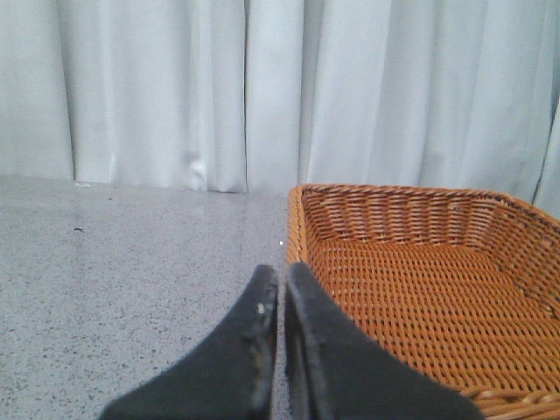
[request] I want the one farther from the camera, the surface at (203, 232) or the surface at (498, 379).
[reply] the surface at (203, 232)
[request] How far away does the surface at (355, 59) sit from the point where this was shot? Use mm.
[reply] approx. 605 millimeters
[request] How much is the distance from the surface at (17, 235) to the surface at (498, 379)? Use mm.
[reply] approx. 462 millimeters
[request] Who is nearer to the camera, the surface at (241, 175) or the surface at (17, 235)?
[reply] the surface at (17, 235)
